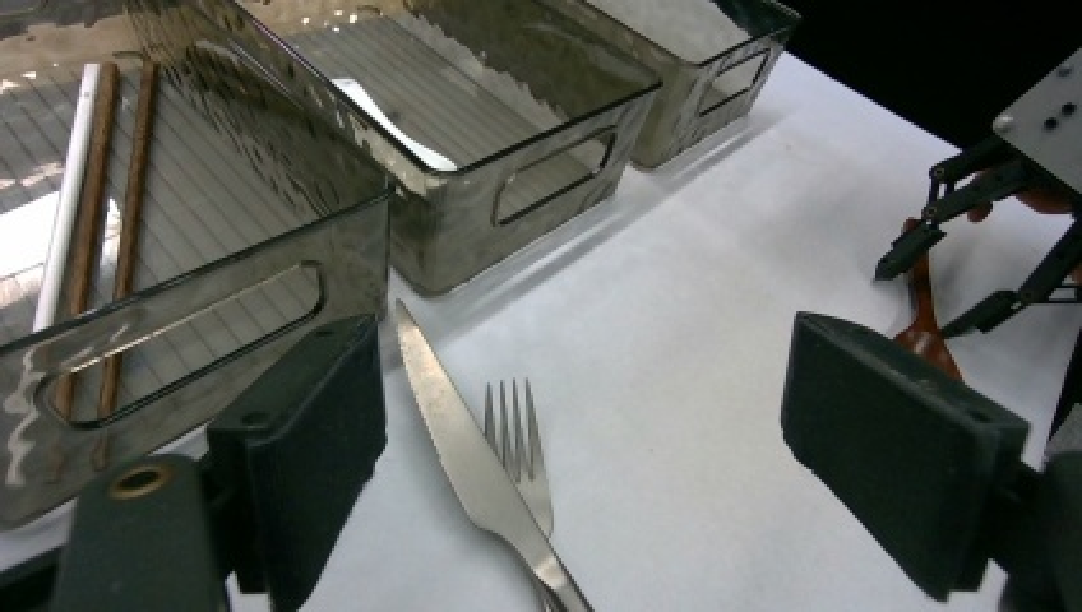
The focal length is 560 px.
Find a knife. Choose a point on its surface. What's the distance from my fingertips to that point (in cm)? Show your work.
Where the fingertips would meet: pixel (587, 343), depth: about 11.4 cm
Knife: pixel (486, 490), depth: about 20.1 cm
Forward = object depth - fingertip depth = 20.1 - 11.4 = 8.7 cm
Right of the fingertips: about -2.9 cm
Down from the fingertips: about 5.9 cm
Straight-line distance = sqrt(forward^2 + right^2 + down^2) = sqrt(8.7^2 + (-2.9)^2 + 5.9^2) = 10.9 cm
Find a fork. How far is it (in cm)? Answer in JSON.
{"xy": [524, 465], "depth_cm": 22.4}
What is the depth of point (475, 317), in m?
0.27
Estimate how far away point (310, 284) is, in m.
0.25
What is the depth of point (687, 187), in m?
0.37
